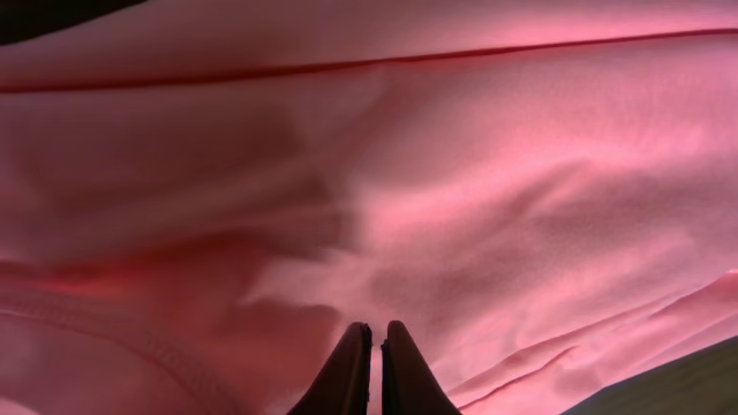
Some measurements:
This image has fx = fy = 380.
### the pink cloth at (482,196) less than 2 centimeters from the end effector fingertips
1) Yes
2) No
2) No

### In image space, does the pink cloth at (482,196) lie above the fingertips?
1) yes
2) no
1) yes

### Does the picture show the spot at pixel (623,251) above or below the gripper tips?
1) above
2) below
1) above

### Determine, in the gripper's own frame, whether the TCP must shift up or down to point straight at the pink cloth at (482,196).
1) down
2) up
2) up

